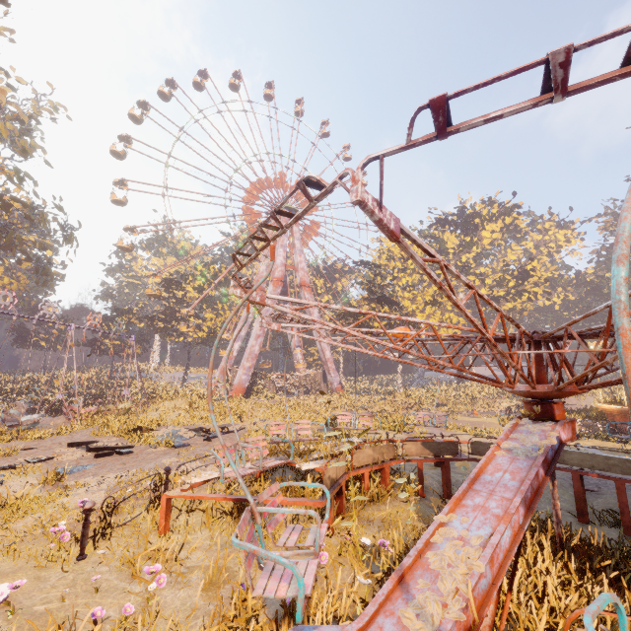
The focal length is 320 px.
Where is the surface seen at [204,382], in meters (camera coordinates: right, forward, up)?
(-20.34, 57.84, -12.20)

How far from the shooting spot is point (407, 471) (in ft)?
31.4

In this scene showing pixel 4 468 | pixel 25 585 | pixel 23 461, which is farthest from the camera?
pixel 23 461

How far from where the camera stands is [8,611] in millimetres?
3508

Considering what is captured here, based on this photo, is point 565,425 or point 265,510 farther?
point 565,425

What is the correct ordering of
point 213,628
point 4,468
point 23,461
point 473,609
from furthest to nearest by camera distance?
point 23,461 → point 4,468 → point 213,628 → point 473,609

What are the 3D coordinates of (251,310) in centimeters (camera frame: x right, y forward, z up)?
(-915, 4538, 78)

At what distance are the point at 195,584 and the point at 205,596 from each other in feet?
0.98

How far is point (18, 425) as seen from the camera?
1797cm

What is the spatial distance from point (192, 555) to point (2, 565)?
2.59 meters

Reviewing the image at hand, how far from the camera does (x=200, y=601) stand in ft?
12.5

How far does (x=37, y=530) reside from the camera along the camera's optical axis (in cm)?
534

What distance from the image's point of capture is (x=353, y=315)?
35281mm

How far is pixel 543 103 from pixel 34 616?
6361 mm

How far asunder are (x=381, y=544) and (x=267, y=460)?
6.68 feet

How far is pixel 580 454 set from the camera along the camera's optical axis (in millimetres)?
7105

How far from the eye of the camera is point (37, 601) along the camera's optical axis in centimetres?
374

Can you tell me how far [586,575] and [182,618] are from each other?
491 cm

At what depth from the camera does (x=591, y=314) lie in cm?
376

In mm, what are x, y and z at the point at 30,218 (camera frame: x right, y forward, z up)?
(-23564, 26047, 8018)

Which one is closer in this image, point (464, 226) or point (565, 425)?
point (565, 425)

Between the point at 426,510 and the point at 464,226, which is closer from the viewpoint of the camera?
the point at 426,510

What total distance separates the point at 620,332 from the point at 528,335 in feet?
15.5
